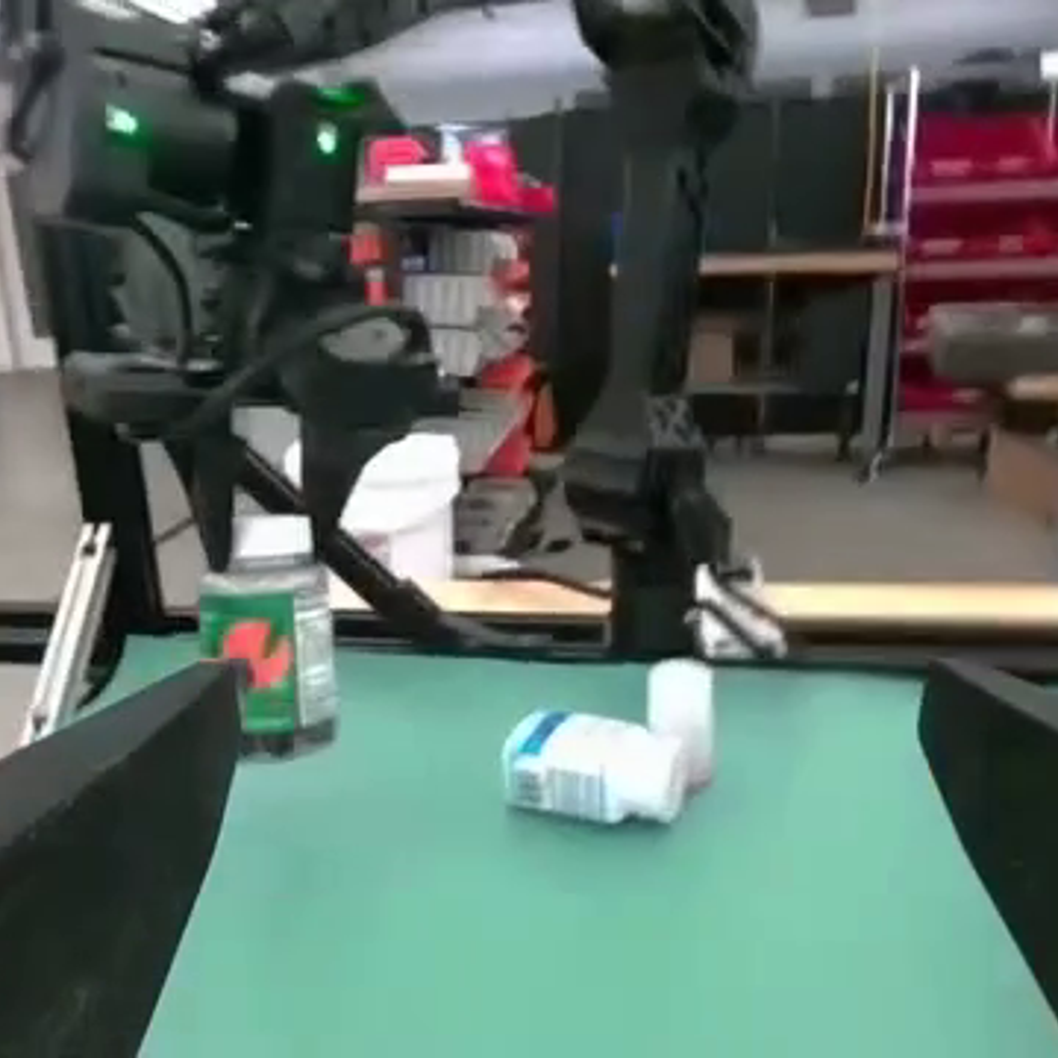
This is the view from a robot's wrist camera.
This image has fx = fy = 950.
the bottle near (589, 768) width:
0.05 meters
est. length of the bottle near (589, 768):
0.09 meters
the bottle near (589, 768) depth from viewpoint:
0.45 meters
